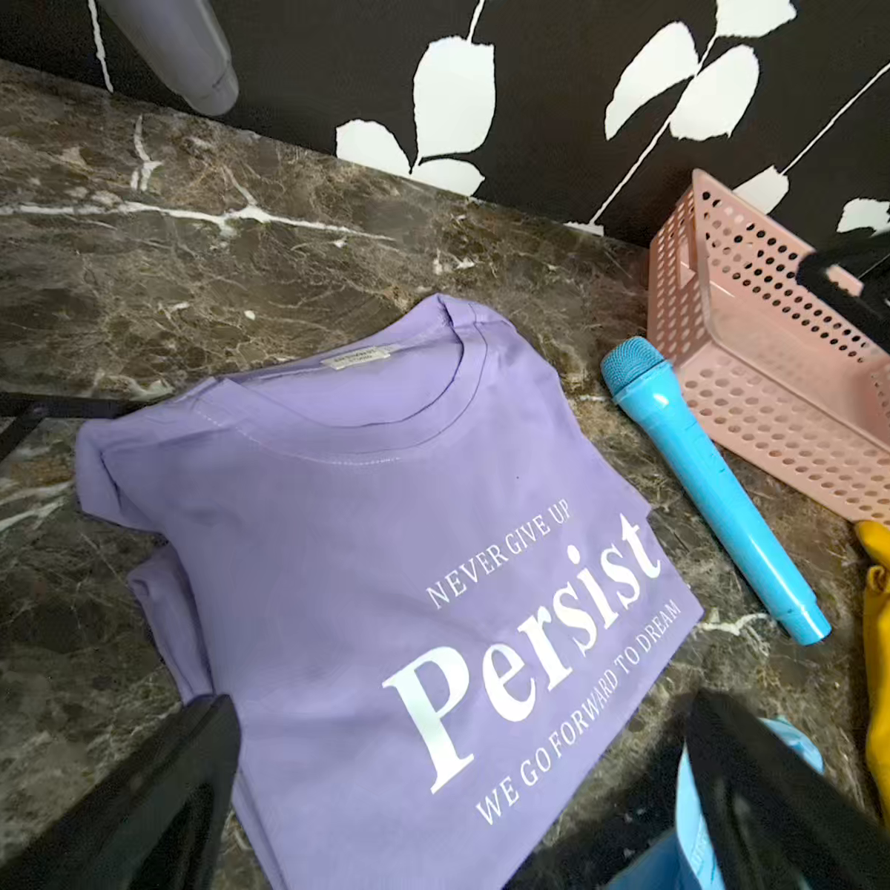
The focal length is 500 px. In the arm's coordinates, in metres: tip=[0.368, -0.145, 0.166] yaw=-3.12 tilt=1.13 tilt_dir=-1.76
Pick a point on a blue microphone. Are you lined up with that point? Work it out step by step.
Blue microphone: at (638, 375)
Going straight down, the gripper lands at: (322, 766)
Error right in the picture ~ 0.192 m
Error up in the picture ~ 0.233 m
Picture right, in the arm's axes = (cos(yaw), sin(yaw)) = (cos(-3.12), sin(-3.12)) = (-1.000, -0.022)
Picture up, in the arm's axes = (-sin(yaw), cos(yaw)) = (0.022, -1.000)
Move = error right * picture right + error up * picture up = 0.192 * (-1.000, -0.022) + 0.233 * (0.022, -1.000) = (-0.187, -0.237) m
Target = tip + move = (0.368, -0.145) + (-0.187, -0.237) = (0.181, -0.382) m
Distance to move = sqrt((-0.187)**2 + (-0.237)**2) = 0.302 m
Lined up (within 0.02 m)? 0.302 >= 0.02, so no
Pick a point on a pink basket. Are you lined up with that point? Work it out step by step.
Pink basket: at (796, 394)
Going straight down, the gripper lands at: (322, 766)
Error right in the picture ~ 0.304 m
Error up in the picture ~ 0.221 m
Picture right, in the arm's axes = (cos(yaw), sin(yaw)) = (cos(-3.12), sin(-3.12)) = (-1.000, -0.022)
Picture up, in the arm's axes = (-sin(yaw), cos(yaw)) = (0.022, -1.000)
Move = error right * picture right + error up * picture up = 0.304 * (-1.000, -0.022) + 0.221 * (0.022, -1.000) = (-0.299, -0.228) m
Target = tip + move = (0.368, -0.145) + (-0.299, -0.228) = (0.069, -0.373) m
Distance to move = sqrt((-0.299)**2 + (-0.228)**2) = 0.376 m
Lined up (within 0.02 m)? 0.376 >= 0.02, so no
